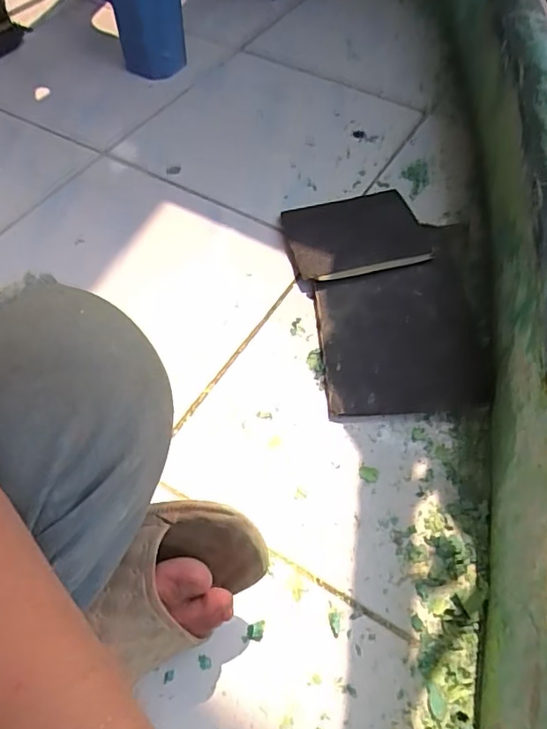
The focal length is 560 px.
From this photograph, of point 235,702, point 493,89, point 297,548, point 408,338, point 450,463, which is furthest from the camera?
point 493,89

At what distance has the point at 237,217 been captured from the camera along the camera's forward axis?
0.616 m

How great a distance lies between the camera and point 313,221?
60.0cm

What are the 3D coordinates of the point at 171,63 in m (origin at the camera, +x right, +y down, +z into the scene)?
(-0.146, -0.431, 0.800)

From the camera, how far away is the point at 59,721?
0.183 m

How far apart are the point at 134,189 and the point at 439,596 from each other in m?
0.538

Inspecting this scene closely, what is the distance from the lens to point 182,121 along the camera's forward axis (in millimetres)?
758

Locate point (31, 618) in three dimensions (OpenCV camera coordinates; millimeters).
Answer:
(-85, 89, 196)

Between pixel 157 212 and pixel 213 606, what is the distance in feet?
1.468

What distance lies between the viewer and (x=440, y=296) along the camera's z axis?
538 millimetres

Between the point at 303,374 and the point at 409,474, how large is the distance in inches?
4.99

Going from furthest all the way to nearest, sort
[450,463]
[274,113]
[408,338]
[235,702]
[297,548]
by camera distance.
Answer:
[274,113] → [408,338] → [450,463] → [297,548] → [235,702]

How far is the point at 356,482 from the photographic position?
0.443 meters

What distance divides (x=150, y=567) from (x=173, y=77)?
71.0 centimetres

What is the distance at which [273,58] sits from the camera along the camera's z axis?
0.837 meters

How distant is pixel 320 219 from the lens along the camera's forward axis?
0.604 metres

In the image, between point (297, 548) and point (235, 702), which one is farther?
point (297, 548)

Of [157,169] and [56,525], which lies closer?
[56,525]

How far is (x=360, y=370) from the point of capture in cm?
48.9

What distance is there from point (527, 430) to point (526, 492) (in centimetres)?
4.4

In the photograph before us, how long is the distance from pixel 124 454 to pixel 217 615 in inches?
5.27

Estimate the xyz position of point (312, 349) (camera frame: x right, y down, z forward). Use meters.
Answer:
(0.037, -0.014, 0.522)
